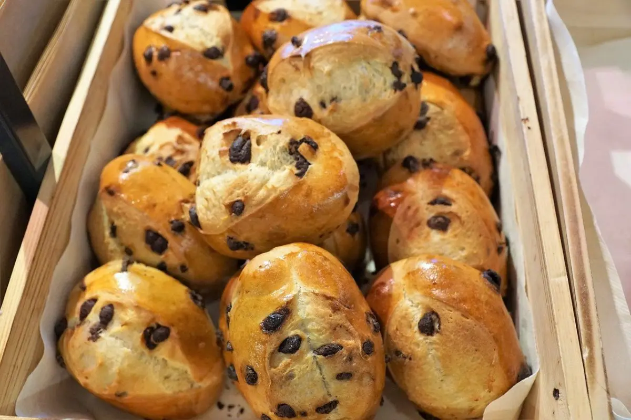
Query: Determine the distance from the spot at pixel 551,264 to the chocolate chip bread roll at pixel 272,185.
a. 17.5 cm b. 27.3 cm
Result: a. 17.5 cm
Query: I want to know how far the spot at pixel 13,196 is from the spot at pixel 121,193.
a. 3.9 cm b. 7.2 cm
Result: b. 7.2 cm
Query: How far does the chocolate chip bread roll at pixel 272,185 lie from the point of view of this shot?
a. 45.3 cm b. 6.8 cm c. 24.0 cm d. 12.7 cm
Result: a. 45.3 cm
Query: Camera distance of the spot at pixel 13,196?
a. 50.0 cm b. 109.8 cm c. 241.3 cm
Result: a. 50.0 cm
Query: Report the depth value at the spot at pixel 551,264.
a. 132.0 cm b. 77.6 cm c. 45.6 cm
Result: c. 45.6 cm
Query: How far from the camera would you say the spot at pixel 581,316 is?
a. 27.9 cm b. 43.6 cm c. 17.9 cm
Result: b. 43.6 cm
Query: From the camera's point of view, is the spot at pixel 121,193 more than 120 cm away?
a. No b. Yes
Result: a. No
